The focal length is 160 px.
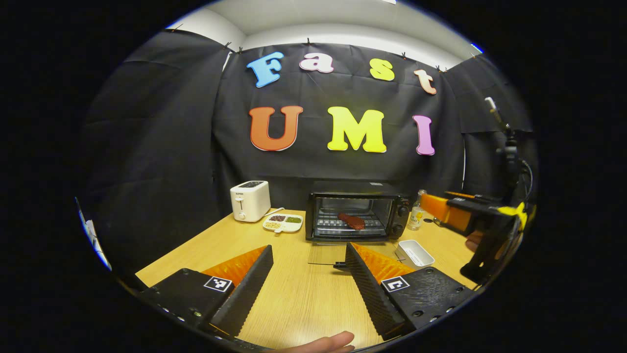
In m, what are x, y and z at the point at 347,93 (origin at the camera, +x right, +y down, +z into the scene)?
(0.208, -0.580, 0.777)

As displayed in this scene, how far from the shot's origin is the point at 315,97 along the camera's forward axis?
0.791 meters

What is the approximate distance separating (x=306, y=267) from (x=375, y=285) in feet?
1.174

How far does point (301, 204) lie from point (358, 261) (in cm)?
75.7

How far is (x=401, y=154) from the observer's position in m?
0.782

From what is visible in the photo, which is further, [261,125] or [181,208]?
[261,125]

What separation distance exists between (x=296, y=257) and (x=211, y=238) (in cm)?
31.5

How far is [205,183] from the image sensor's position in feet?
2.427

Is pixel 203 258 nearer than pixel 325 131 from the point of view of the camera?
Yes

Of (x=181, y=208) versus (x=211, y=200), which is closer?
(x=181, y=208)

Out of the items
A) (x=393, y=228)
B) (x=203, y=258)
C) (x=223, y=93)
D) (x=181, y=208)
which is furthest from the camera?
(x=223, y=93)

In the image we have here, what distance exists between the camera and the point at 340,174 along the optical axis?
824mm

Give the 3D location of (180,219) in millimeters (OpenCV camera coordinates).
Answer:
(-685, 237, 580)

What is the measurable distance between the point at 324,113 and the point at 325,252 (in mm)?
766

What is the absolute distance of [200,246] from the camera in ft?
1.223

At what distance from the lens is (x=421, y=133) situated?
749 millimetres

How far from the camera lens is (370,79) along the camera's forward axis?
2.433 ft

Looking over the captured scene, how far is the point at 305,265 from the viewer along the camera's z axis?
0.369 m

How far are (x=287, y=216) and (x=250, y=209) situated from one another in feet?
0.549

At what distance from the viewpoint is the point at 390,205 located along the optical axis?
0.466m

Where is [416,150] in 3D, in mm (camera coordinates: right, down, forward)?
(622, -201, 764)

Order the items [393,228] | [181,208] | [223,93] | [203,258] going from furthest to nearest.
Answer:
[223,93] → [181,208] → [393,228] → [203,258]

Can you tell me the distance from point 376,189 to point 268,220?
44.6 centimetres
